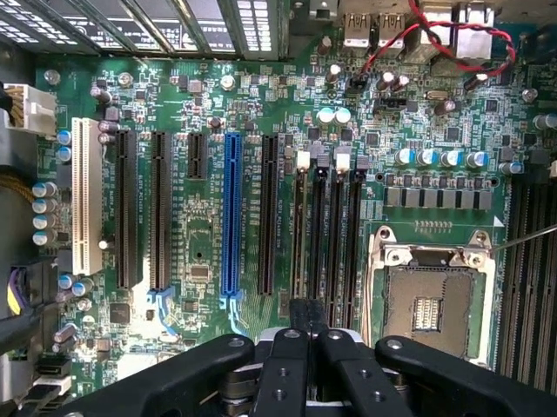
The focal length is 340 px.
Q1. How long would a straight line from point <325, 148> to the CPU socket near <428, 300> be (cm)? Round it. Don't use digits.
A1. Eleven centimetres

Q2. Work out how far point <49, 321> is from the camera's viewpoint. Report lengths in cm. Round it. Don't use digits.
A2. Nineteen centimetres

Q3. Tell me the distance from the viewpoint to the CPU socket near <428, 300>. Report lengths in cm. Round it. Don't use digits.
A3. Twenty centimetres

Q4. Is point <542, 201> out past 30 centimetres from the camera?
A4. No

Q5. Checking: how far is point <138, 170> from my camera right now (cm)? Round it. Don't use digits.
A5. Twenty centimetres

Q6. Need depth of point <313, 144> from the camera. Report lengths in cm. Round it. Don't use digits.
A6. Nineteen centimetres

